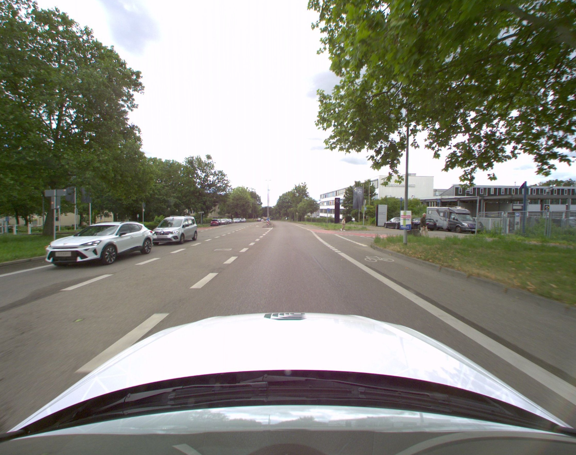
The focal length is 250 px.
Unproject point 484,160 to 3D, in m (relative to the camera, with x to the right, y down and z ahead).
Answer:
(7.64, -2.61, 9.92)

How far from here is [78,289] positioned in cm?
551

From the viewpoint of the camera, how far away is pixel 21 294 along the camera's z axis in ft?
17.0

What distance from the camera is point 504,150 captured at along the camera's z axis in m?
10.0

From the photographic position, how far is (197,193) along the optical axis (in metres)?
56.1

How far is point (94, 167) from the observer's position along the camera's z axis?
15.4 meters

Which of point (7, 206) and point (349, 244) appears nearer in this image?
point (349, 244)

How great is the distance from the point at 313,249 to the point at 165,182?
55451 millimetres

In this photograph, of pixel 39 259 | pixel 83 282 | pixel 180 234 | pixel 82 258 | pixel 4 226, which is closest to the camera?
pixel 83 282

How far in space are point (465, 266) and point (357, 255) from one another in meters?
4.02

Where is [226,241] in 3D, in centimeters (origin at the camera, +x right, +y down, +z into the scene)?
(-426, 90, 1693)

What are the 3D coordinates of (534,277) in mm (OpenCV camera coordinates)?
(4796, 948, 5074)

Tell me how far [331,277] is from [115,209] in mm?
41782

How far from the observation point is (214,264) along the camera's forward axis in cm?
823

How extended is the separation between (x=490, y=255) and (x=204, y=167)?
190ft

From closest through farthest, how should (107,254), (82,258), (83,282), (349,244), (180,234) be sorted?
1. (83,282)
2. (82,258)
3. (107,254)
4. (349,244)
5. (180,234)

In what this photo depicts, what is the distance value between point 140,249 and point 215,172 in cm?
4587

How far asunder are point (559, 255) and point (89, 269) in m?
14.4

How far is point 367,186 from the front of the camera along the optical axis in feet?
185

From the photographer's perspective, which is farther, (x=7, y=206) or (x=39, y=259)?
(x=7, y=206)

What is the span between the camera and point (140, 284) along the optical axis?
5897mm

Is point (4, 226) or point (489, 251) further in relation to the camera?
point (4, 226)

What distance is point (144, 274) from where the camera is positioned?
22.5 feet
